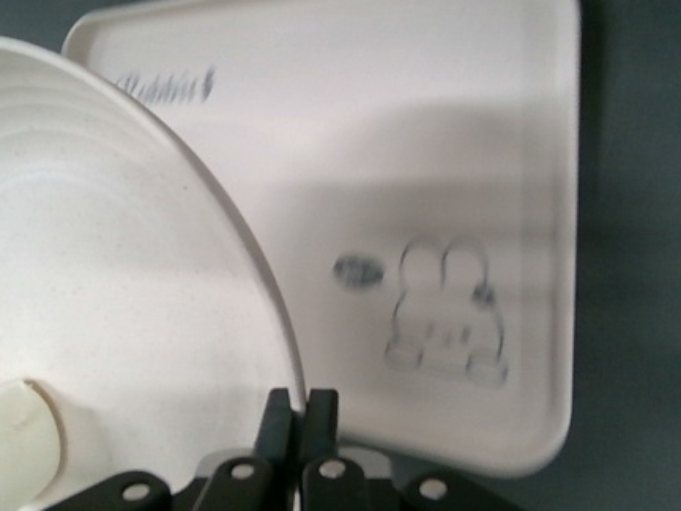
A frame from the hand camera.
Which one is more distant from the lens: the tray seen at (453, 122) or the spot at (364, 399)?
the spot at (364, 399)
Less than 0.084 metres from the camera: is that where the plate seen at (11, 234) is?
no
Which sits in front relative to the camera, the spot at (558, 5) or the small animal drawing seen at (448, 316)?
the spot at (558, 5)
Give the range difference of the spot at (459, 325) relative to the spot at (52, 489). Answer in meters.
0.057 metres
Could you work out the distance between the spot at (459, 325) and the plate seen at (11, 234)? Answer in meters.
0.185 metres
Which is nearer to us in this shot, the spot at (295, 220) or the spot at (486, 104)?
the spot at (486, 104)
